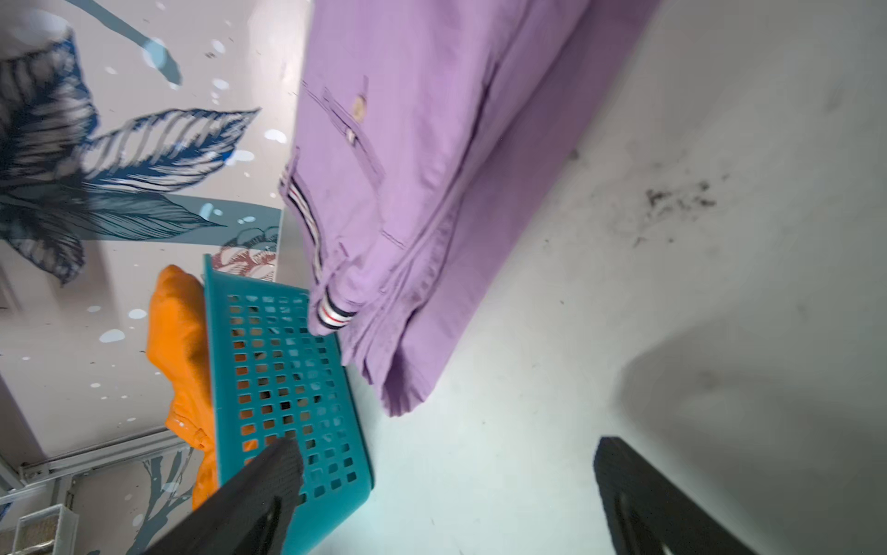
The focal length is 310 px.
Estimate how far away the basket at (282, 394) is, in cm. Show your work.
Actual span ≈ 10.0 cm
Edge pixels: (215, 408), (351, 396)
Span in pixels = sqrt((351 - 215)^2 + (408 - 396)^2) = 137 px
Distance = focal length * actual span / span in pixels = 310 * 10.0 / 137 = 22.6 cm
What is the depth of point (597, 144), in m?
0.110
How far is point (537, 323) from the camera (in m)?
0.131
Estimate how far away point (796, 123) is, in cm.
7.4
